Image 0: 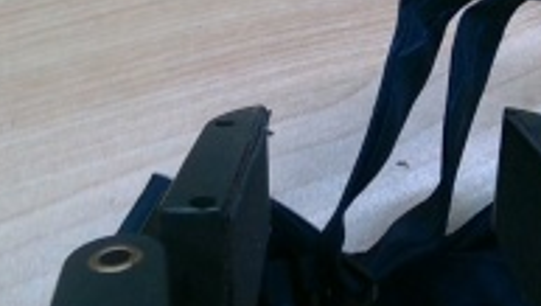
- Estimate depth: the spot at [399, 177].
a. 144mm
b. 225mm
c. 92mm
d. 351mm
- a
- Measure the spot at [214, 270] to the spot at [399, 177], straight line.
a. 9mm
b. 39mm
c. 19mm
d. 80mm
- d
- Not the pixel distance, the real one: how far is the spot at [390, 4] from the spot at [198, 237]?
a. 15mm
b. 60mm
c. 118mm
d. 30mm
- c
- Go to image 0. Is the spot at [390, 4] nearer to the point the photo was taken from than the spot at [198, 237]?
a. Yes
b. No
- b
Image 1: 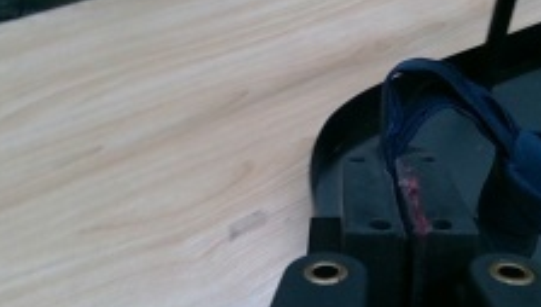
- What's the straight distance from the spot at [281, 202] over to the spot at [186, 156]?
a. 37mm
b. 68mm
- b
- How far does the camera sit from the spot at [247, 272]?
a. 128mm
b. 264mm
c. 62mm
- b
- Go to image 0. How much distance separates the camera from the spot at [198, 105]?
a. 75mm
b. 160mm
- b
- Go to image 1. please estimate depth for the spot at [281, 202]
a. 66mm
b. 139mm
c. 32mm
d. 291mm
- d
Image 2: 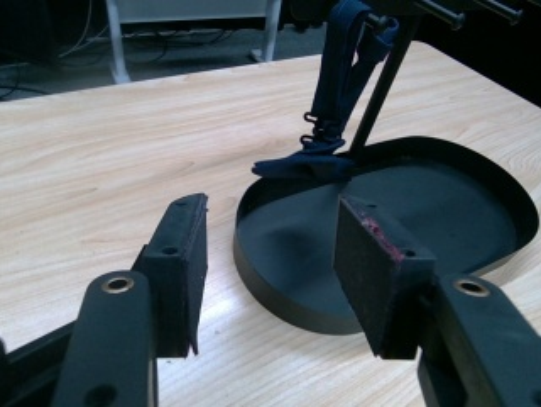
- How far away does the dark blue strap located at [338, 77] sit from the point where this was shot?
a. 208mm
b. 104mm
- a
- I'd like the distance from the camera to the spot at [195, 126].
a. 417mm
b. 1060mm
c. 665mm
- a
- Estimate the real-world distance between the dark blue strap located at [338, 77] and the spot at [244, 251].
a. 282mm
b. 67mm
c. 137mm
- c
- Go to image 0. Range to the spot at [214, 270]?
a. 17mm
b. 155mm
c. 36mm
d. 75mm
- d
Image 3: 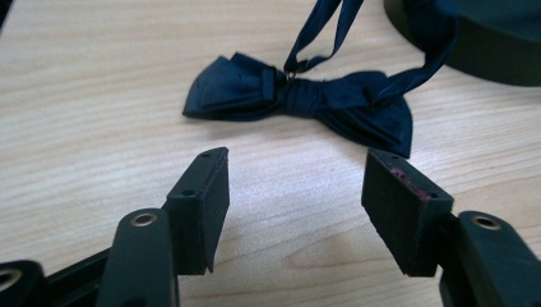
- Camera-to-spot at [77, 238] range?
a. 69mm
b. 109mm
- b
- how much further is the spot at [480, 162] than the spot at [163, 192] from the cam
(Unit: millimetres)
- 21mm
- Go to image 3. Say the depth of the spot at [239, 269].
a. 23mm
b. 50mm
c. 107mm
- c
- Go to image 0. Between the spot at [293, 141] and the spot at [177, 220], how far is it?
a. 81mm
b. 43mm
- a
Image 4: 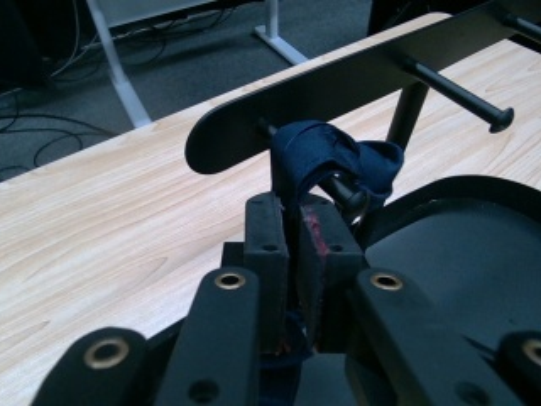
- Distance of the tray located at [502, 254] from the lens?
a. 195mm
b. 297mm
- b
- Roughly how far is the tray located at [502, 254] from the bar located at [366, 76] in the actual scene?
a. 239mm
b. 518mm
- a
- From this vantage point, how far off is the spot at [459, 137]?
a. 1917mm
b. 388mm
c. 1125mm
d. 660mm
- b
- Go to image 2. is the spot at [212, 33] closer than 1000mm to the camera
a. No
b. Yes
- a
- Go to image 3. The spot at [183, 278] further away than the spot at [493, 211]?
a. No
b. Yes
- a
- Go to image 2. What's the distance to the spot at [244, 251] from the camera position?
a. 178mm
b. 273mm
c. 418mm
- b
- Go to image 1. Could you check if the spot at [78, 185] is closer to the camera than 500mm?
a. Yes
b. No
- a
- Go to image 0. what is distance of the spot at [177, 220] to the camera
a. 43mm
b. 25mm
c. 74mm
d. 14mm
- c
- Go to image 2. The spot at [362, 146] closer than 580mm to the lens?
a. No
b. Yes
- b
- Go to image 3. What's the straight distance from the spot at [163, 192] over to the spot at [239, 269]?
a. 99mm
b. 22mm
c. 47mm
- c
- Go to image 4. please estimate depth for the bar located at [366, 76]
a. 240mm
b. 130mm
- b
